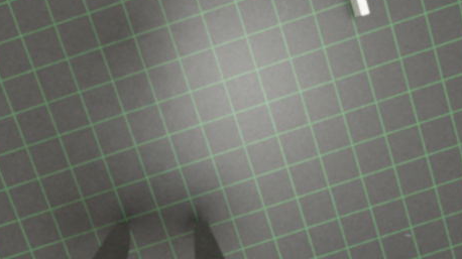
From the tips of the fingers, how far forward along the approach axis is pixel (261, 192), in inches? Approx. 0.2 in.
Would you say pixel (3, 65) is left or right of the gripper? Left.
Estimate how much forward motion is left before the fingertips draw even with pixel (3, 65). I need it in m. Approx. 0.008 m.
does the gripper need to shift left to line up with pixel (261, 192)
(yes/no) No.
